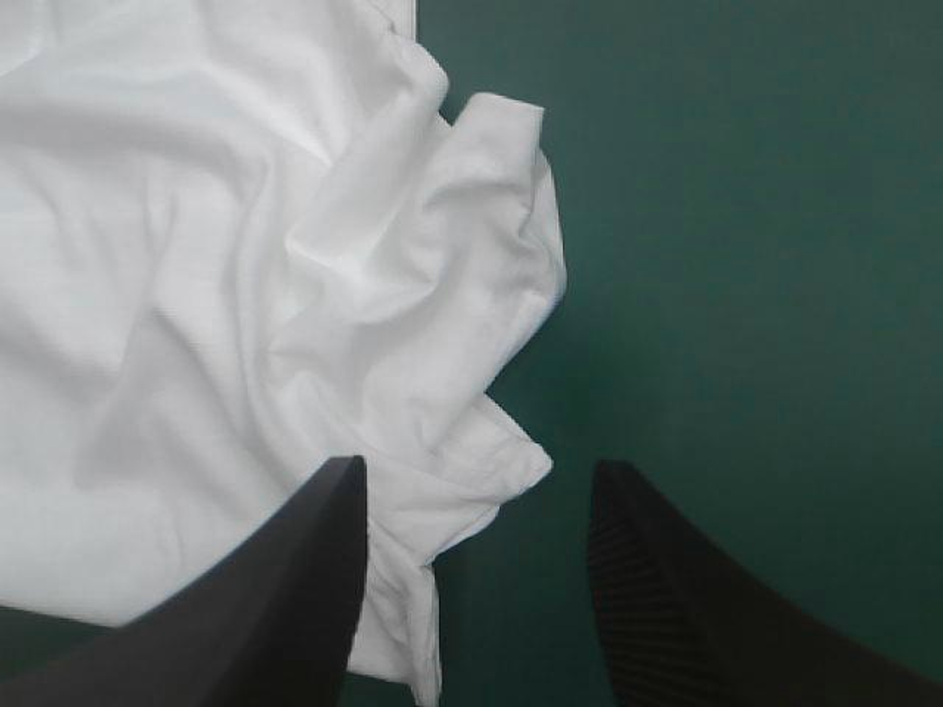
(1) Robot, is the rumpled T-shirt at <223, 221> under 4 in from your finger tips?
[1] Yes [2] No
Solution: 2
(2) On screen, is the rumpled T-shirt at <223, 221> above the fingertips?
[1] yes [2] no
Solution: 1
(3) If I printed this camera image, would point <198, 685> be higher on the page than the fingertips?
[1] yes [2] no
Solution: 2
